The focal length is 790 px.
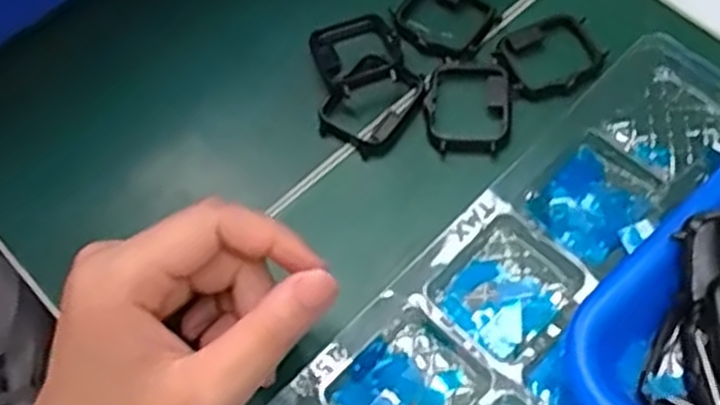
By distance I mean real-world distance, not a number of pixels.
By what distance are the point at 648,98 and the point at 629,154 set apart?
0.030 metres

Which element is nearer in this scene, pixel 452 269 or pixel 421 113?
pixel 452 269

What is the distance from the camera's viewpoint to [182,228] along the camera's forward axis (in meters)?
0.259

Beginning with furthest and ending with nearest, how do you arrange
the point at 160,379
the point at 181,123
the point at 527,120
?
1. the point at 181,123
2. the point at 527,120
3. the point at 160,379

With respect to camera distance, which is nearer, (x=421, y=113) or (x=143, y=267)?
(x=143, y=267)

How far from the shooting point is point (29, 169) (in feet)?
1.662

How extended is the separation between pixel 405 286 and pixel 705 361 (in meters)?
0.112

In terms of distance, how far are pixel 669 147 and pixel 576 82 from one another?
1.99 inches

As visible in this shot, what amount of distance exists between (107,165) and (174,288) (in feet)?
0.985

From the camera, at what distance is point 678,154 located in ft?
1.060

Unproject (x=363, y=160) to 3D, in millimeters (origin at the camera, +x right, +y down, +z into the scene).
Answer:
(2, -18, 346)

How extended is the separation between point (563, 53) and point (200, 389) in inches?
8.47

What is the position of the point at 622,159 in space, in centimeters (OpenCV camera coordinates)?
(11.3, -1.9, 32.9)

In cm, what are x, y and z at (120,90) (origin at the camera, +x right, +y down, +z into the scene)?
(-14.4, -6.8, 50.7)

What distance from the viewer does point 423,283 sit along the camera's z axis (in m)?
0.304

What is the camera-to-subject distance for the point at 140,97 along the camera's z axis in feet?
1.711

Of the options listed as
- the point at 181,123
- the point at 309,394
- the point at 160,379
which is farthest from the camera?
the point at 181,123

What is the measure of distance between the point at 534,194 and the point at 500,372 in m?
0.079

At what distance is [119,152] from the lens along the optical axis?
542mm

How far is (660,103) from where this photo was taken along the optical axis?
0.338 meters

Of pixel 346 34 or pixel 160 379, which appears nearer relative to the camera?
pixel 160 379

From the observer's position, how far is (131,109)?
1.716 ft

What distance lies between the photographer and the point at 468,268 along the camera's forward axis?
314 mm
